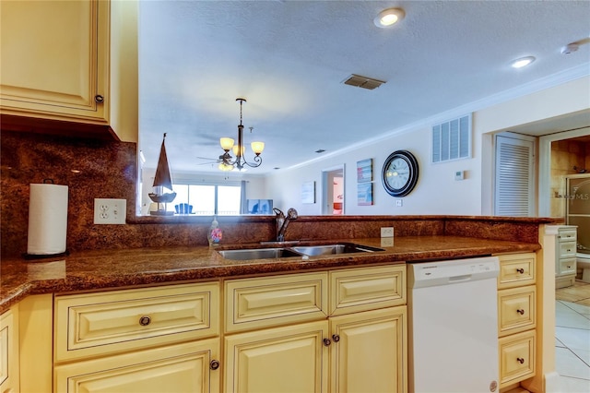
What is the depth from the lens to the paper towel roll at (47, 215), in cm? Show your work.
Edges: (49, 183), (46, 255)
Physical span across the view ~ 27.9 cm
Span in the image = sqrt((49 - 46)**2 + (255 - 183)**2) = 72 px
Focal length ~ 290 px
Depth = focal length * physical span / span in the image = 290 * 27.9 / 72 = 112.4 cm
